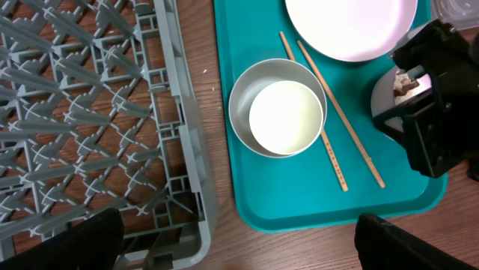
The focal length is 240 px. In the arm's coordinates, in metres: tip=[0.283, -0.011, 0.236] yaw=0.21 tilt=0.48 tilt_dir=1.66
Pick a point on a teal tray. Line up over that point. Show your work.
Teal tray: at (290, 196)
Spot straight below the gripper: (227, 163)
Gap right in the image ≈ 0.088 m
Gap up in the image ≈ -0.044 m
Image right, in the arm's axes = (cos(yaw), sin(yaw)) = (cos(0.21), sin(0.21)) = (0.978, 0.208)
Image up, in the arm's axes = (-sin(yaw), cos(yaw)) = (-0.208, 0.978)
Move = gap right × image right + gap up × image up = 0.088 × (0.978, 0.208) + (-0.044) × (-0.208, 0.978) = (0.095, -0.025) m
Goal = tip + move = (0.283, -0.011) + (0.095, -0.025) = (0.378, -0.036) m
Distance to move = √(0.095² + (-0.025)²) = 0.098 m
Lined up to begin with (within 0.02 m)? 0.098 ≥ 0.02, so no
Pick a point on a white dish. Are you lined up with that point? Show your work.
White dish: at (287, 109)
Spot straight below the gripper: (227, 163)
Gap right in the image ≈ 0.060 m
Gap up in the image ≈ 0.065 m
Image right, in the arm's axes = (cos(yaw), sin(yaw)) = (cos(0.21), sin(0.21)) = (0.978, 0.208)
Image up, in the arm's axes = (-sin(yaw), cos(yaw)) = (-0.208, 0.978)
Move = gap right × image right + gap up × image up = 0.060 × (0.978, 0.208) + 0.065 × (-0.208, 0.978) = (0.045, 0.076) m
Goal = tip + move = (0.283, -0.011) + (0.045, 0.076) = (0.328, 0.065) m
Distance to move = √(0.045² + 0.076²) = 0.088 m
Lined up (within 0.02 m)? 0.088 ≥ 0.02, so no
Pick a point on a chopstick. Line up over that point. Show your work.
Chopstick: at (328, 146)
Spot straight below the gripper: (227, 163)
Gap right in the image ≈ 0.140 m
Gap up in the image ≈ 0.025 m
Image right, in the arm's axes = (cos(yaw), sin(yaw)) = (cos(0.21), sin(0.21)) = (0.978, 0.208)
Image up, in the arm's axes = (-sin(yaw), cos(yaw)) = (-0.208, 0.978)
Move = gap right × image right + gap up × image up = 0.140 × (0.978, 0.208) + 0.025 × (-0.208, 0.978) = (0.132, 0.054) m
Goal = tip + move = (0.283, -0.011) + (0.132, 0.054) = (0.415, 0.043) m
Distance to move = √(0.132² + 0.054²) = 0.143 m
Lined up to begin with (within 0.02 m)? 0.143 ≥ 0.02, so no
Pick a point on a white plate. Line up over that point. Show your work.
White plate: at (353, 29)
Spot straight below the gripper: (227, 163)
Gap right in the image ≈ 0.176 m
Gap up in the image ≈ 0.192 m
Image right, in the arm's axes = (cos(yaw), sin(yaw)) = (cos(0.21), sin(0.21)) = (0.978, 0.208)
Image up, in the arm's axes = (-sin(yaw), cos(yaw)) = (-0.208, 0.978)
Move = gap right × image right + gap up × image up = 0.176 × (0.978, 0.208) + 0.192 × (-0.208, 0.978) = (0.132, 0.224) m
Goal = tip + move = (0.283, -0.011) + (0.132, 0.224) = (0.415, 0.213) m
Distance to move = √(0.132² + 0.224²) = 0.260 m
Lined up to begin with (within 0.02 m)? 0.260 ≥ 0.02, so no
